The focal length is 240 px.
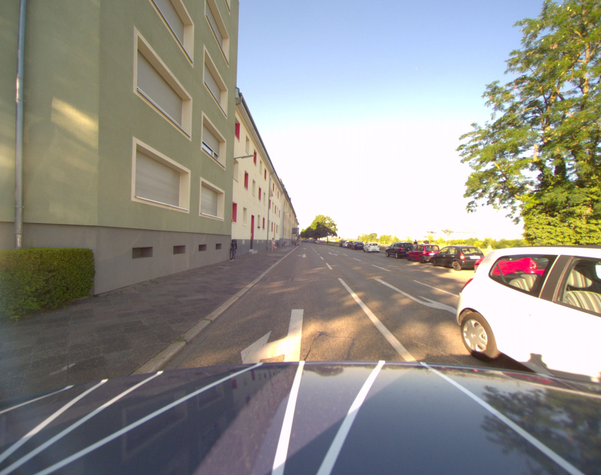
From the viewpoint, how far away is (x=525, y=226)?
15500 millimetres

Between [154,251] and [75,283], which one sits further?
[154,251]

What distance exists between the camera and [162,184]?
8334mm

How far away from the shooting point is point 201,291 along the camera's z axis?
7151mm

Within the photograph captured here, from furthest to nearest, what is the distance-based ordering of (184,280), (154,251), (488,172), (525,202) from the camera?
(488,172), (525,202), (184,280), (154,251)

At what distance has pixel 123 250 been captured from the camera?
6249mm

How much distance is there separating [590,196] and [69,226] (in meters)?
22.4

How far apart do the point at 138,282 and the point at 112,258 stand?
48.4 inches

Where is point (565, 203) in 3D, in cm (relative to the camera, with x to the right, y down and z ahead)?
(1568, -199, 1394)

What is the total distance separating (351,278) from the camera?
10008 millimetres

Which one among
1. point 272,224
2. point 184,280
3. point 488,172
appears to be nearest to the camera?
point 184,280

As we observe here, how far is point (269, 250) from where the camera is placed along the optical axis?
29382mm

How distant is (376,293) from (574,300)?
16.8 feet

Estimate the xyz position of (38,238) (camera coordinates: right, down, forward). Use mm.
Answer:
(-5350, 19, 4847)

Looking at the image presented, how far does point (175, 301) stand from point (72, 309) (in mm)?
1899

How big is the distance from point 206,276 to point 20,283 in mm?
5886

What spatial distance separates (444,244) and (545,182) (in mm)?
11607

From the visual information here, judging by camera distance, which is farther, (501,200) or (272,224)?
(272,224)

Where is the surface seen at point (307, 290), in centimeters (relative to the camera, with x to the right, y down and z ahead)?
(20, 171, 756)

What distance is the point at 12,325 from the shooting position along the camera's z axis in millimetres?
3755

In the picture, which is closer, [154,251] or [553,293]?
[553,293]

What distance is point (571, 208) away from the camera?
553 inches

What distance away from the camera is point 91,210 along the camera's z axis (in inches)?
207
